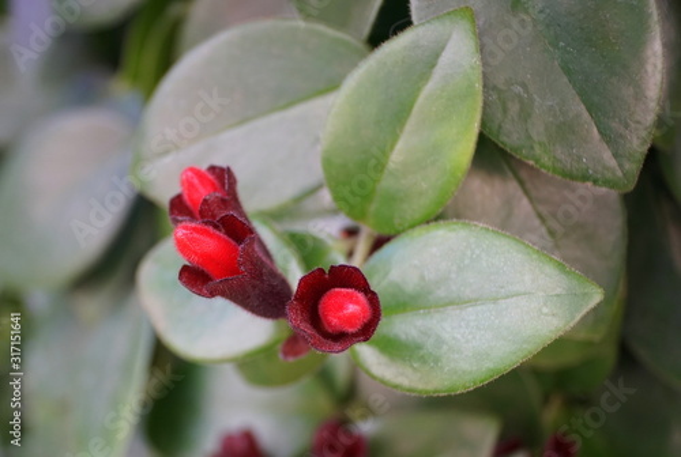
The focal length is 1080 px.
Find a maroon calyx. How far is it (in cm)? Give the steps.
Location: (334, 309)
Opposite edges: (286, 314), (379, 302)
Size in pixels = √((379 - 286)² + (314 - 302)²) = 94 px
Actual size ≈ 1.4 cm
Depth = focal length × actual size / size in pixels = 1080 × 1.4 / 94 = 16.1 cm
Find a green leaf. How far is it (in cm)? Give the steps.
Location: (466, 306)
Opposite edges: (352, 350), (594, 284)
Size in pixels = √((594 - 352)² + (350 - 284)²) = 251 px
Actual size ≈ 3.8 cm
Depth = focal length × actual size / size in pixels = 1080 × 3.8 / 251 = 16.4 cm
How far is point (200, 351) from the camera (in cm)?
19.5
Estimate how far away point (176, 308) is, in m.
0.20
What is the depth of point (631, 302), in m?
0.22
